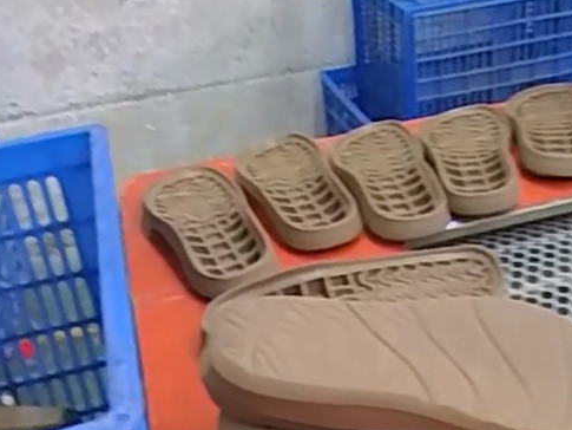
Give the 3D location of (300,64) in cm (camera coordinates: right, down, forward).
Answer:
(3.9, -40.4, 206.4)

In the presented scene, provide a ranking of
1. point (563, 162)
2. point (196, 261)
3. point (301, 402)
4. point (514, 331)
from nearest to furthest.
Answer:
point (301, 402)
point (514, 331)
point (196, 261)
point (563, 162)

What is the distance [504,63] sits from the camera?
1836mm

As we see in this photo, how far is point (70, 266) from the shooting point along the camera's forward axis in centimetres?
82.6

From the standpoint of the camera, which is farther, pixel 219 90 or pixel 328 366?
pixel 219 90

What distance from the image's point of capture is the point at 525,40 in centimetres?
179.0

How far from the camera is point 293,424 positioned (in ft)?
1.353

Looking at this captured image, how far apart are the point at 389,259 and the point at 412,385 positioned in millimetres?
221

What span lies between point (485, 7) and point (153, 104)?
0.888 metres

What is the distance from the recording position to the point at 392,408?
0.399 meters

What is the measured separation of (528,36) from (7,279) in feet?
4.588

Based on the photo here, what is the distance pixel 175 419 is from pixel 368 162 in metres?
0.389

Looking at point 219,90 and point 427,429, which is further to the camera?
point 219,90

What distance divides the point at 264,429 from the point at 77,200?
442 mm

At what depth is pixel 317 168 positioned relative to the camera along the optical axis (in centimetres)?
77.6

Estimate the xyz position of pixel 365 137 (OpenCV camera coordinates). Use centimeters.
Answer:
(8.8, -8.6, 85.4)

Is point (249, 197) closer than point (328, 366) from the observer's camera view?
No

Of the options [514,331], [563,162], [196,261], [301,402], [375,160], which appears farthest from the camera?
[375,160]

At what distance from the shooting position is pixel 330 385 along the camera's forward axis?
0.392 metres

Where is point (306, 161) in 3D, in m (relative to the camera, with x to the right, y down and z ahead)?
(0.021, -0.057, 0.814)

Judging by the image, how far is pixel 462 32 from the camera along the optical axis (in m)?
1.835

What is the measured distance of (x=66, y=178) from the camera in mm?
777

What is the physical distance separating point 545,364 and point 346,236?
0.261 meters
